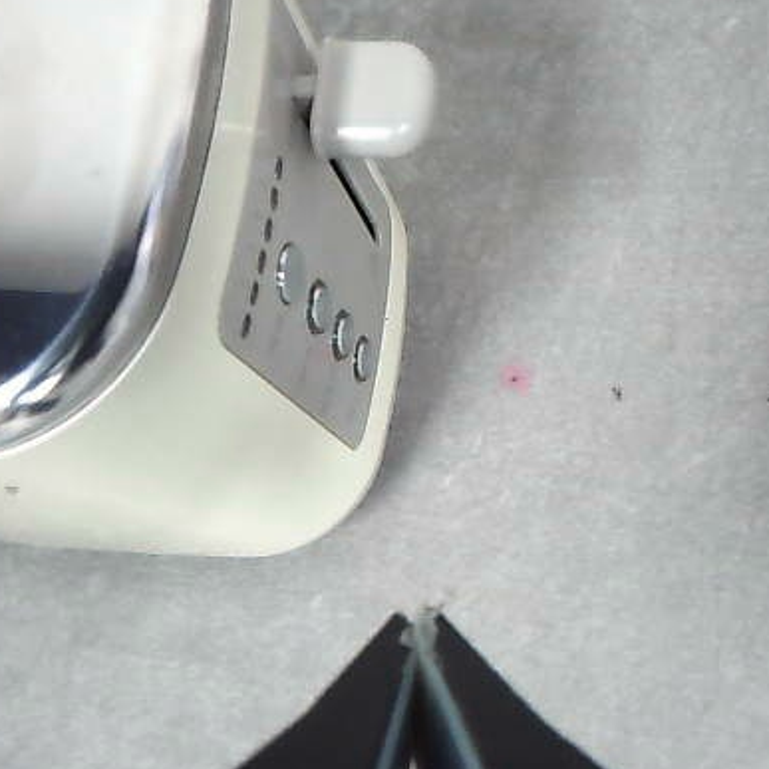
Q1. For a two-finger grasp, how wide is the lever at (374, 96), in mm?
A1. Approximately 29 mm.

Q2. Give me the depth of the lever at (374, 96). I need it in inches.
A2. It's about 8.3 in away.

